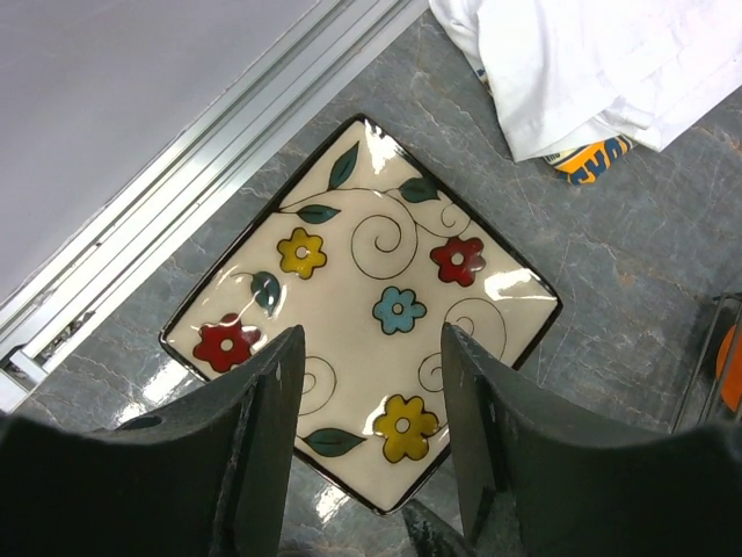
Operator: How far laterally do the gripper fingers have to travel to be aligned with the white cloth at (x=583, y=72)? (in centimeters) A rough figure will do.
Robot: 15 cm to the right.
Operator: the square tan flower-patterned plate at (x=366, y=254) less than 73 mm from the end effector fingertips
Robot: No.
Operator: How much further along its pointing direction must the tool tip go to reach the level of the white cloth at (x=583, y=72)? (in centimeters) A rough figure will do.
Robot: 23 cm.
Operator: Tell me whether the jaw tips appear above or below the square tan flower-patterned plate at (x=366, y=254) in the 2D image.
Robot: Below.
